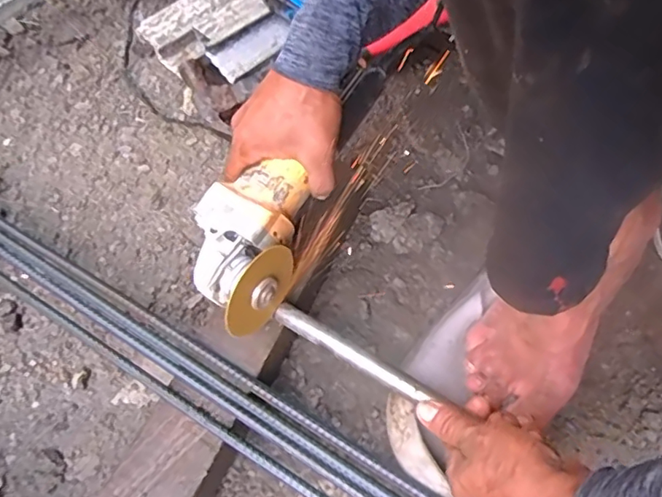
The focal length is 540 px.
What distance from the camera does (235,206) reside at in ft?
1.468

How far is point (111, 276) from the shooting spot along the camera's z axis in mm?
619

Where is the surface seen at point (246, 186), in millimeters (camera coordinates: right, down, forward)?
(-69, -51, 464)

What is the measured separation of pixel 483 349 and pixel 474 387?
35 mm

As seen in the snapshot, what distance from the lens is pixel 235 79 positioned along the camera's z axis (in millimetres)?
672

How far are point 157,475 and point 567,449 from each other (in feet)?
1.172

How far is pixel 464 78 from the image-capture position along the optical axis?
70.3 cm

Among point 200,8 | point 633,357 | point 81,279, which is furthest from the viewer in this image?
point 200,8

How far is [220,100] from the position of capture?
0.640 metres

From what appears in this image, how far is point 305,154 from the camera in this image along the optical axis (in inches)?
18.16

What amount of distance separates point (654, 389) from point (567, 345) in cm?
13.3

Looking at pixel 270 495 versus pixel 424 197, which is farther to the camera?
pixel 424 197

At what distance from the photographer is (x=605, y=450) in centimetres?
46.2

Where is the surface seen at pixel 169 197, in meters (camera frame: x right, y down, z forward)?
(-0.190, -0.059, 0.667)

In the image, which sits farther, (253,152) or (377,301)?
(377,301)

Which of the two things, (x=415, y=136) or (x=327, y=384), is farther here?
(x=415, y=136)

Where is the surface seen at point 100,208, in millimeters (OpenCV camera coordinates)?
(-271, -46, 669)

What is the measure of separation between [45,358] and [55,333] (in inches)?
1.11

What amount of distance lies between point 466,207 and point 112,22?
580mm

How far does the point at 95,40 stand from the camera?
80.4cm

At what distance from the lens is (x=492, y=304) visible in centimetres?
50.0

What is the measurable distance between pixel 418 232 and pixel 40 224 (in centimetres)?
44.3

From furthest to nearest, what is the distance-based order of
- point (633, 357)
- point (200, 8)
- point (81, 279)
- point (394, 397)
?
point (200, 8)
point (81, 279)
point (633, 357)
point (394, 397)
